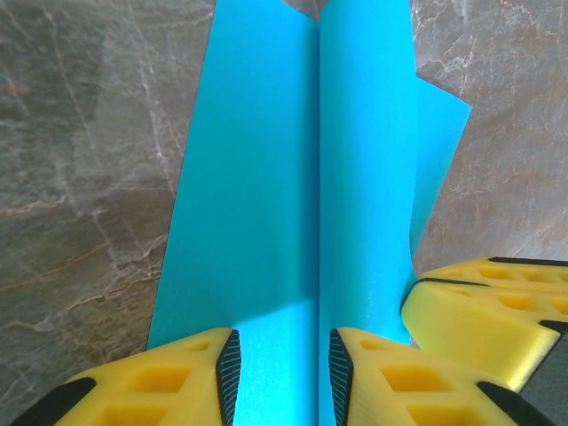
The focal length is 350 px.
The camera is separated from the point at (295, 50) by 7.8 cm.
The range from the camera to the point at (50, 316) is 6.5 cm.
The estimated depth of the point at (251, 210) from the camera is 8.4 cm.
The estimated depth of the point at (379, 80) from the camera is 8.0 cm.
The point at (54, 406) has a depth from the camera of 5.6 cm.
